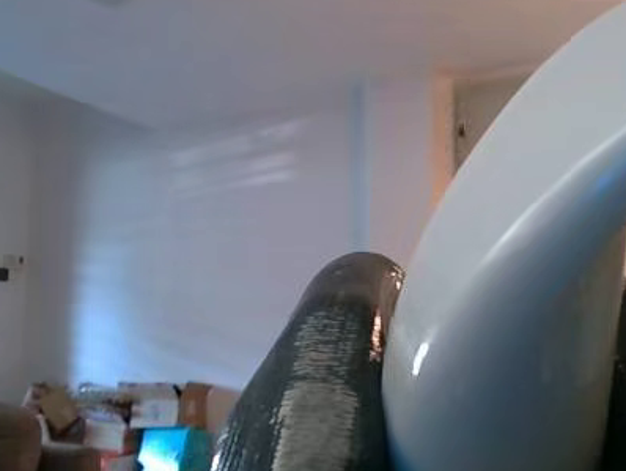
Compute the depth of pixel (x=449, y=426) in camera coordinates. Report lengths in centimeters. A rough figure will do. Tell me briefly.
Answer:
Relative to the camera, pixel (x=449, y=426) sits at a depth of 5 cm.
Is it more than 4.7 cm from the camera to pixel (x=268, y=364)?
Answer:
yep
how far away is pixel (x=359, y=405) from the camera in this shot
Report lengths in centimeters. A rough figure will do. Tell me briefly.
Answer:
Relative to the camera, pixel (x=359, y=405) sits at a depth of 6 cm.
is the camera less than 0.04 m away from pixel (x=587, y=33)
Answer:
nope
